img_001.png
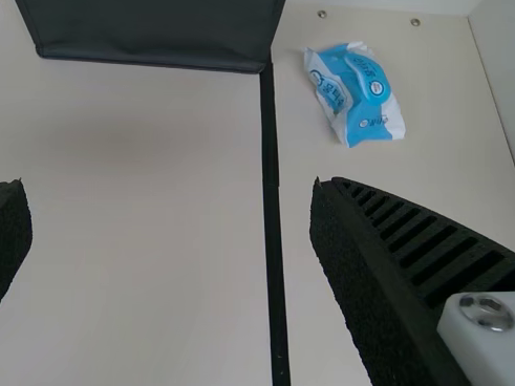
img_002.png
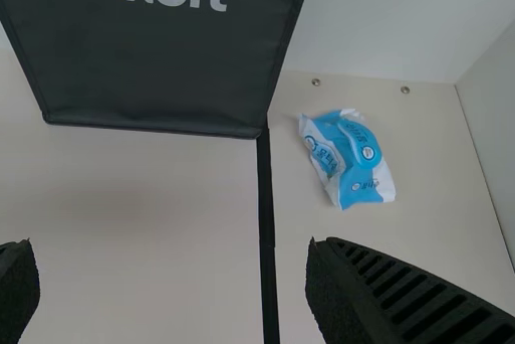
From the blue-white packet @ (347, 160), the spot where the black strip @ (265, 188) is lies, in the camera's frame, 9.1 centimeters left, 2.8 centimeters down and 4.2 centimeters forward.
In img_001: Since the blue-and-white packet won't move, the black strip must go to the right in the image to meet it.
